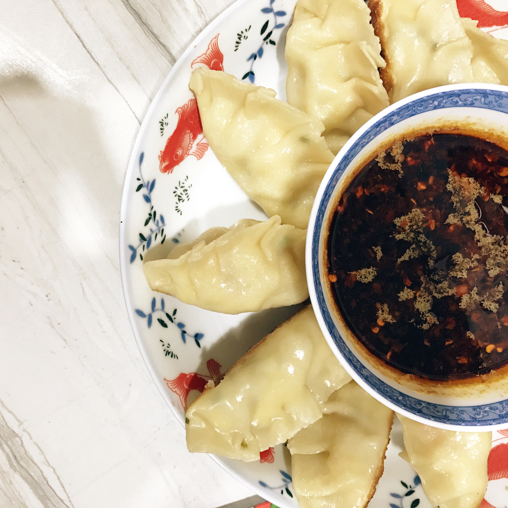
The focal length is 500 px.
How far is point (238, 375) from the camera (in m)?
0.17
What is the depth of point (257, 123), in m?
0.17
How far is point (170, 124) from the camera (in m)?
0.17
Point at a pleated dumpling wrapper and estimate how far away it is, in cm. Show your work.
Pixel: (268, 392)
Edge pixels: (190, 450), (325, 343)
Size in pixels = √((325 − 190)² + (450 − 343)²) = 172 px
Physical size ≈ 6.0 cm
Distance from the camera = focal length × physical size ÷ size in pixels = 500 × 6.0 ÷ 172 = 17.4 cm
